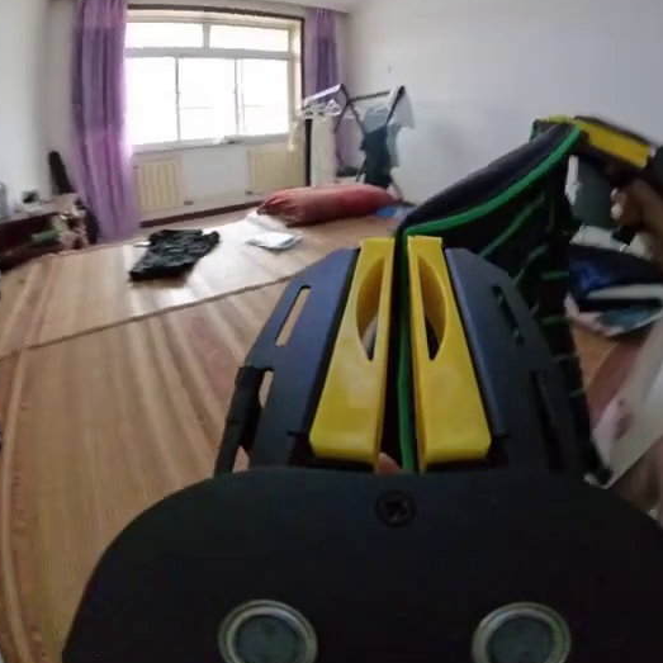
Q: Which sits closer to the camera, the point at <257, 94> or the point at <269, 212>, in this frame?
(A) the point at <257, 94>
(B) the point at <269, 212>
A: (B) the point at <269, 212>
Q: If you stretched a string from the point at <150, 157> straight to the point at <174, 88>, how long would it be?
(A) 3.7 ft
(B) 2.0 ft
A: (A) 3.7 ft
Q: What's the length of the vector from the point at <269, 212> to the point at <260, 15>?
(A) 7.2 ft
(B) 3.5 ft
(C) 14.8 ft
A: (C) 14.8 ft
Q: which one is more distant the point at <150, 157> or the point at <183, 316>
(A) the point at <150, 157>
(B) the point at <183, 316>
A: (A) the point at <150, 157>
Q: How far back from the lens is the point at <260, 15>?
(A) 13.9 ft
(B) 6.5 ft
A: (A) 13.9 ft
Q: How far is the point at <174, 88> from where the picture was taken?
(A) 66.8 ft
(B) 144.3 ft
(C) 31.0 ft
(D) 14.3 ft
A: (D) 14.3 ft
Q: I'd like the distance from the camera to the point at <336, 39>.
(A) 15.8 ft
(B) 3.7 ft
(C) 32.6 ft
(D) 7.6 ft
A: (A) 15.8 ft
